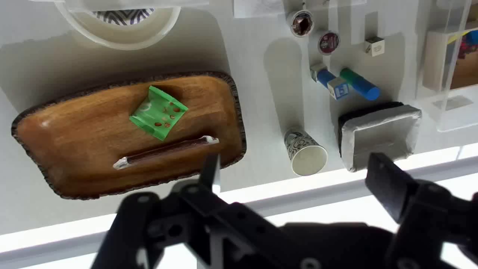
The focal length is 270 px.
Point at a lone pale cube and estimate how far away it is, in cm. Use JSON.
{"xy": [374, 46], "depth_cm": 59.4}
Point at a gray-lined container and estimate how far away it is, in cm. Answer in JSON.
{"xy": [381, 119], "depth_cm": 63.4}
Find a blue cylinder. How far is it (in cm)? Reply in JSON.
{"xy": [325, 77], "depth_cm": 57.9}
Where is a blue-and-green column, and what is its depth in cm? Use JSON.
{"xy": [358, 83], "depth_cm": 58.1}
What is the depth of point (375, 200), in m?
0.84
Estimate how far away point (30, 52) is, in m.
0.52
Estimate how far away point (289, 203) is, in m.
0.83
